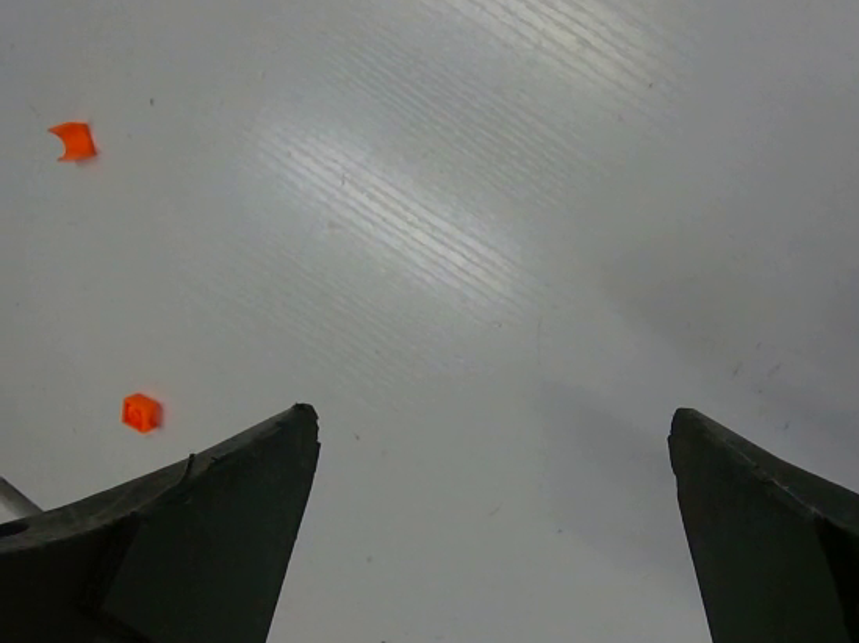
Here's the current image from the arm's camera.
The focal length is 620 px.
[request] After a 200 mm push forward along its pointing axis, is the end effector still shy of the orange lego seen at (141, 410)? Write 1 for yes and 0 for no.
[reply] 0
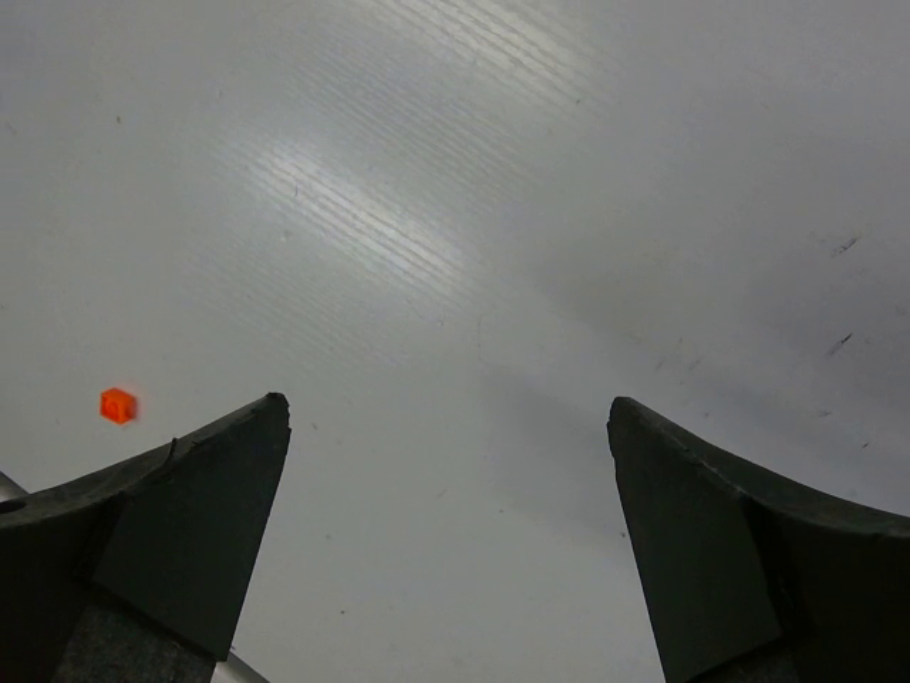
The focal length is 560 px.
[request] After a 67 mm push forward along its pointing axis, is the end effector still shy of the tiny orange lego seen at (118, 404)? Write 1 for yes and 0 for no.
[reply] 1
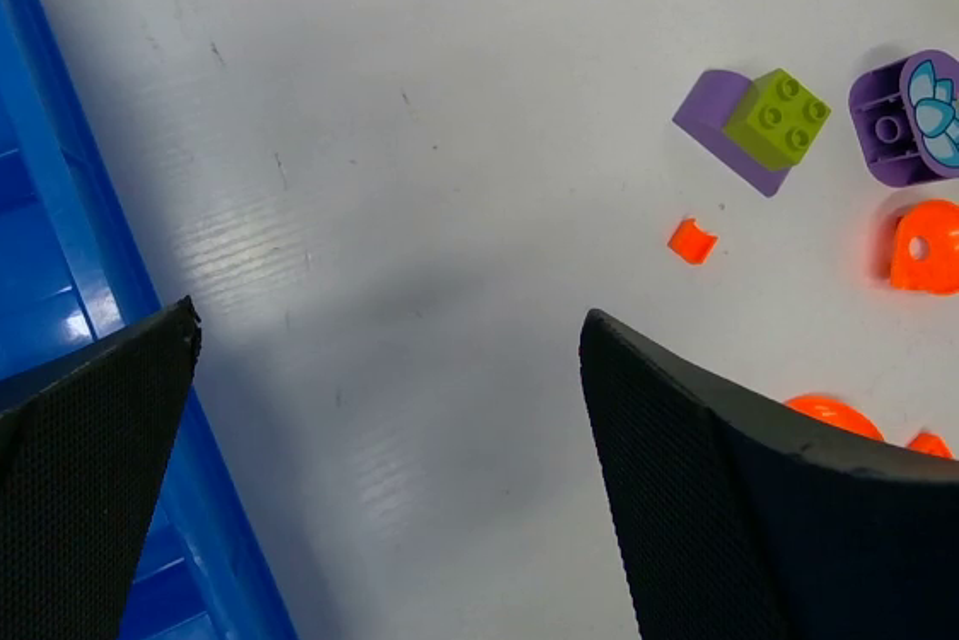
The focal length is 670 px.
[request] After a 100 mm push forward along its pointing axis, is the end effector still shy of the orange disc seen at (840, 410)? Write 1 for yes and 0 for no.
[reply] 0
